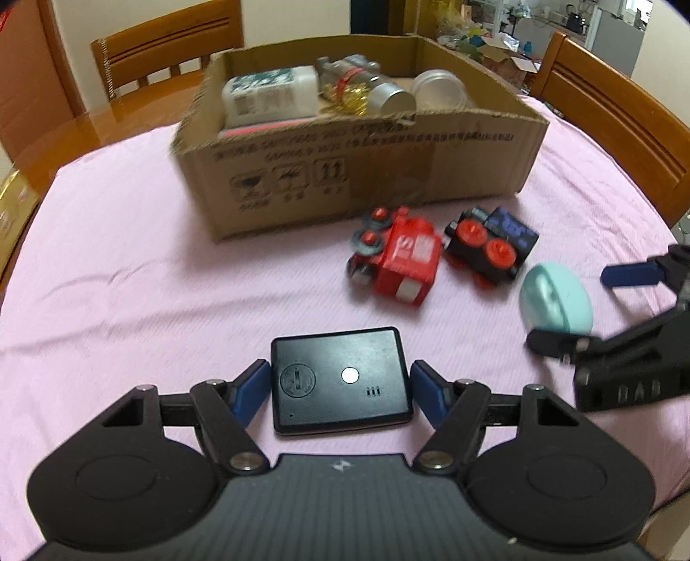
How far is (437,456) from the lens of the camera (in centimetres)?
6.1

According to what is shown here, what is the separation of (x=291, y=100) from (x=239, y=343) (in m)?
0.21

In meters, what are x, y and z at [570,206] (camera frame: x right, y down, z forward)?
(0.213, -0.078, 0.236)

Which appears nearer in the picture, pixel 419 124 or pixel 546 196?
pixel 419 124

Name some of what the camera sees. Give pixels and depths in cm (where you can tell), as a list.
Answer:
- black-and-blue toy train (492,246): 17.3 cm
- white bottle (268,95): 23.2 cm
- clear round tub (440,86)
- red toy train (406,263): 16.5 cm
- glass jar (367,86)
- cardboard box (388,173): 19.2 cm

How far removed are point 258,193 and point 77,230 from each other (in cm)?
20.2

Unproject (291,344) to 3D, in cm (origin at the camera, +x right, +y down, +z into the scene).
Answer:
(-2.4, 2.7, 15.5)

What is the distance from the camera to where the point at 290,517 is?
1.74 inches

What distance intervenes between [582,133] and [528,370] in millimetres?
379

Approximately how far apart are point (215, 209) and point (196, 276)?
46 millimetres

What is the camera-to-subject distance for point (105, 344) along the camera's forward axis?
16.5 centimetres

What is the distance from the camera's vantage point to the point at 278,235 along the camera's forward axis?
0.693 feet

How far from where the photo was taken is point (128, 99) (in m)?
0.40

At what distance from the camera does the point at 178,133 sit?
0.15m

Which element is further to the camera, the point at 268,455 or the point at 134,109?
the point at 134,109

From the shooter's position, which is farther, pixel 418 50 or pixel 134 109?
pixel 134 109

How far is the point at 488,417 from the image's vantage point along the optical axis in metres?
0.09

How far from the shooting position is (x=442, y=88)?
0.732 ft
